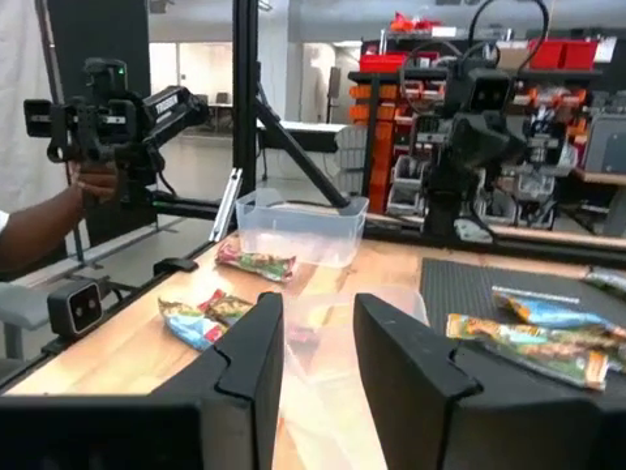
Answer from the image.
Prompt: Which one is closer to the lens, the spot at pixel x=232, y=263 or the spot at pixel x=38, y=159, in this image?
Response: The spot at pixel x=232, y=263 is the nearer one.

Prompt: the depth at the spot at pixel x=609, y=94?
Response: The camera is 4.04 m from the spot at pixel x=609, y=94.

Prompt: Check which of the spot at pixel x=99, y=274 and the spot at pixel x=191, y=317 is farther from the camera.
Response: Probably the spot at pixel x=99, y=274.

